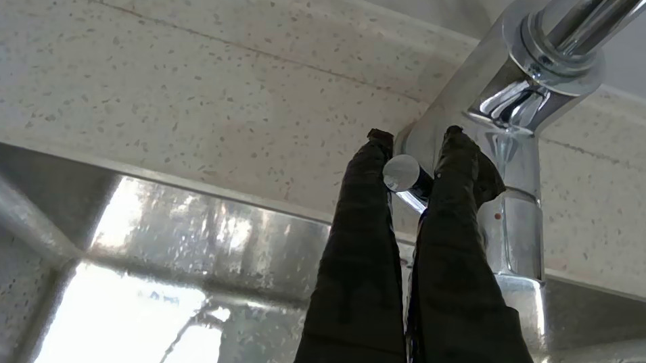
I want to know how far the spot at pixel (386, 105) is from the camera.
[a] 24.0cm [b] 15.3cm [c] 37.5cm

a

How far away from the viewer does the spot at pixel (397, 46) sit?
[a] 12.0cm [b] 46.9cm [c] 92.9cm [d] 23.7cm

d

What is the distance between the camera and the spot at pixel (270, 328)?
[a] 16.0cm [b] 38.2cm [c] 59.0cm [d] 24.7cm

b

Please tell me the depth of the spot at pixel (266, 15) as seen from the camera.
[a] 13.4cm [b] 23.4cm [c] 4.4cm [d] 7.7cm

b

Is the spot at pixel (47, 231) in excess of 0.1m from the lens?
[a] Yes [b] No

a

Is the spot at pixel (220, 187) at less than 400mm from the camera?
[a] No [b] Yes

b

